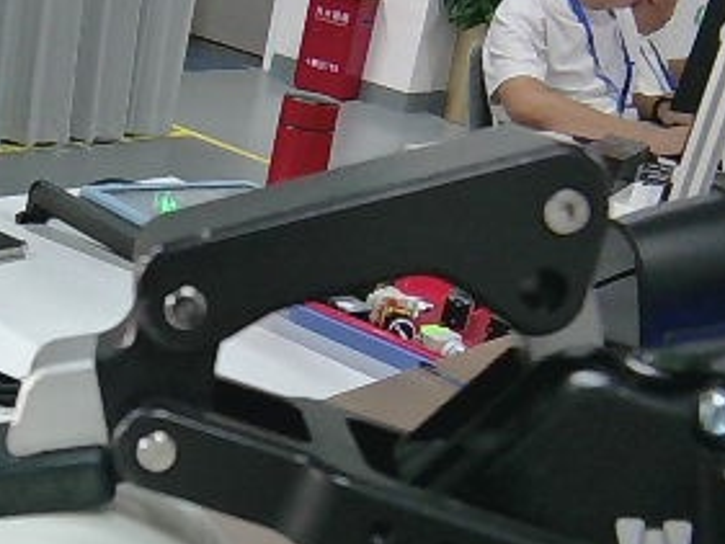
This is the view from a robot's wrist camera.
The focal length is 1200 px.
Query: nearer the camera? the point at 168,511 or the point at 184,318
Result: point at 184,318
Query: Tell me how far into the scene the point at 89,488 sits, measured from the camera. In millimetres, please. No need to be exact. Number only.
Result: 157
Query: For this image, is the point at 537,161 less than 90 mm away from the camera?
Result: No
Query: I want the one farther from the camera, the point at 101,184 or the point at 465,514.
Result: point at 101,184
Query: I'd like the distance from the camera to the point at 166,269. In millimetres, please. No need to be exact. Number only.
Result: 147
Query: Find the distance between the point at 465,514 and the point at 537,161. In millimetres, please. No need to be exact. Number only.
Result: 46
